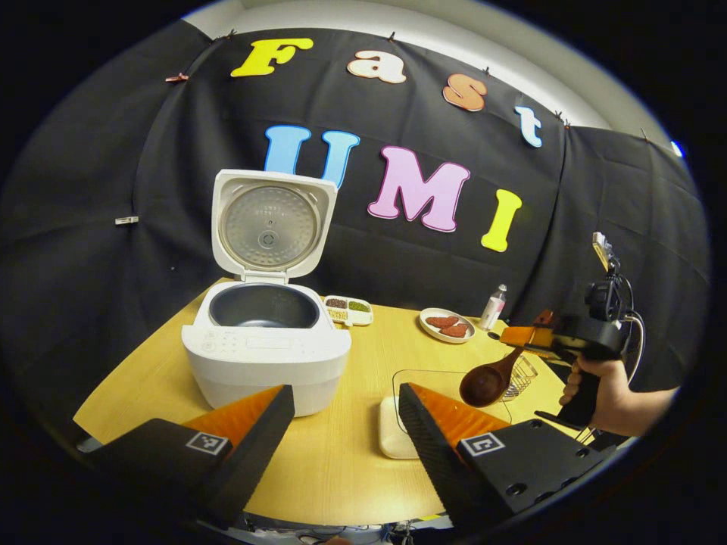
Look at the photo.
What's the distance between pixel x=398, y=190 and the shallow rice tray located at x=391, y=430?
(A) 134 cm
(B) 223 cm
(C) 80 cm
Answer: C
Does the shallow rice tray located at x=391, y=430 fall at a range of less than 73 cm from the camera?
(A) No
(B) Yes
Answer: B
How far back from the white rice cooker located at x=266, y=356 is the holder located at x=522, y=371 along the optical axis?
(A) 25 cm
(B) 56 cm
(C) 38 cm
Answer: A
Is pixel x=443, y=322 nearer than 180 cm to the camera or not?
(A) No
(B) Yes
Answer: B
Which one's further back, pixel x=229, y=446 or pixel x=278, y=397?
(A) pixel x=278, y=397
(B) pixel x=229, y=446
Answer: A
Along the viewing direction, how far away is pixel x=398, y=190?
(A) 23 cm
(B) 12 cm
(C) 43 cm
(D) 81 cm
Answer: D
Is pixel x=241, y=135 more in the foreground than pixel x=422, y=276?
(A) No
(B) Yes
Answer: B
